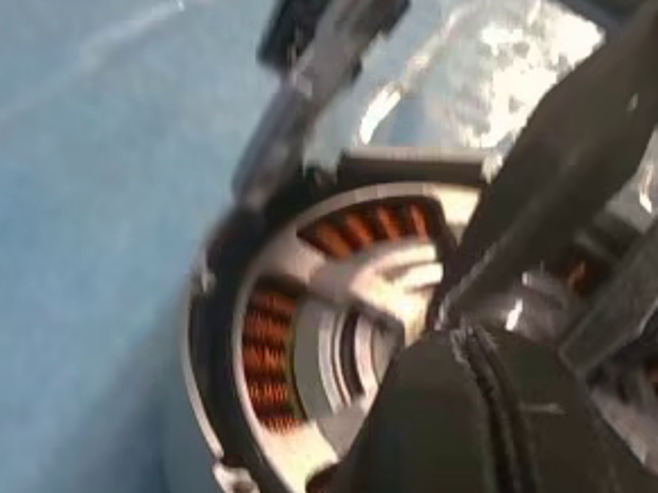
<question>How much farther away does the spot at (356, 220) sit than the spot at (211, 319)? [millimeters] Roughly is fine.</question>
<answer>22 mm.</answer>
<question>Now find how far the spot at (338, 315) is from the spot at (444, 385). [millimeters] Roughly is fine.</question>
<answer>I'd say 55 mm.</answer>
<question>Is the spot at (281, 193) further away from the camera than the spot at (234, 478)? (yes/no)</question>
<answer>yes</answer>
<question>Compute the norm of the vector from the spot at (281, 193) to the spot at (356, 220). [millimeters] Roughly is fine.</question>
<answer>14 mm</answer>
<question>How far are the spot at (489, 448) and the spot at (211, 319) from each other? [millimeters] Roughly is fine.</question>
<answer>approx 63 mm</answer>
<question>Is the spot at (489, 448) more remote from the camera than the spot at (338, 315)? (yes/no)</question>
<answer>no</answer>
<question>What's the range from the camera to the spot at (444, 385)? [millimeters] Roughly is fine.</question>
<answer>79 mm.</answer>
